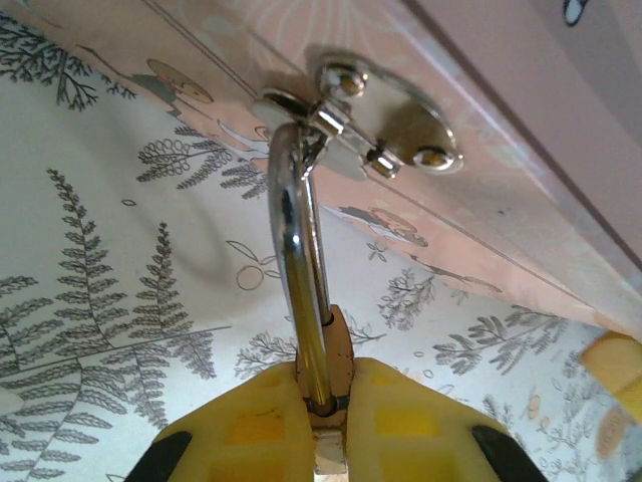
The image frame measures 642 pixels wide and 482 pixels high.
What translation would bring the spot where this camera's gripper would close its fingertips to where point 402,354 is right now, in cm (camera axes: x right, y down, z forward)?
(3.0, 1.2, 6.6)

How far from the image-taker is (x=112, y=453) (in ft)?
0.35

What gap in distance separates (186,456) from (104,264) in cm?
6.3

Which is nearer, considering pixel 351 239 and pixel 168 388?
pixel 168 388

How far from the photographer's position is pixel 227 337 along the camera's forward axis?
121 millimetres

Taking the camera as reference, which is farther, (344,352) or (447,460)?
(344,352)

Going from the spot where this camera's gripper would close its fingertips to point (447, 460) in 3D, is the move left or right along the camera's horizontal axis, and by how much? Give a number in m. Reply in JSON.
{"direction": "right", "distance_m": 0.017}

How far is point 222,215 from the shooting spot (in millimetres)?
116

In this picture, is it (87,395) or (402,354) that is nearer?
(87,395)

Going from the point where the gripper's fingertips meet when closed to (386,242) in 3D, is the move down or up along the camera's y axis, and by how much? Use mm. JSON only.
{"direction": "up", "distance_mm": 34}

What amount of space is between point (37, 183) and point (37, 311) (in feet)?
0.10

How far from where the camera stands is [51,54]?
91 millimetres

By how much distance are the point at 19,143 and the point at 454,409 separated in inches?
4.34

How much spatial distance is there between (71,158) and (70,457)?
0.258 ft

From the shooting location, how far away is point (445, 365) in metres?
0.17

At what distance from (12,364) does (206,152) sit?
0.07 metres

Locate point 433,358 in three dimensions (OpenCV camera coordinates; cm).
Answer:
(4.8, 5.1, 17.0)

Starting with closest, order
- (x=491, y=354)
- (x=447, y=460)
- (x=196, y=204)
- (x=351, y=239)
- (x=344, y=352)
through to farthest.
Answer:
(x=447, y=460) < (x=344, y=352) < (x=196, y=204) < (x=351, y=239) < (x=491, y=354)

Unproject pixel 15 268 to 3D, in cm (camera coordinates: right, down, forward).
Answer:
(-7.4, 0.6, 9.2)

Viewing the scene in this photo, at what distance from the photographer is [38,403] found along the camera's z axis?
98mm

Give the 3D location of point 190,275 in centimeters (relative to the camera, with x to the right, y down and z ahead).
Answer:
(-3.9, 1.0, 11.3)

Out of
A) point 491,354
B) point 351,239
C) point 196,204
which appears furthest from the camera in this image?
point 491,354

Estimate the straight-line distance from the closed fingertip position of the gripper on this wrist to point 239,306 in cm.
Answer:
4.3

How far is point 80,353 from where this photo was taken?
0.10 meters

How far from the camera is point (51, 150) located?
0.09m

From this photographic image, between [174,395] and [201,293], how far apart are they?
0.03 m

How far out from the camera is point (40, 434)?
99 mm
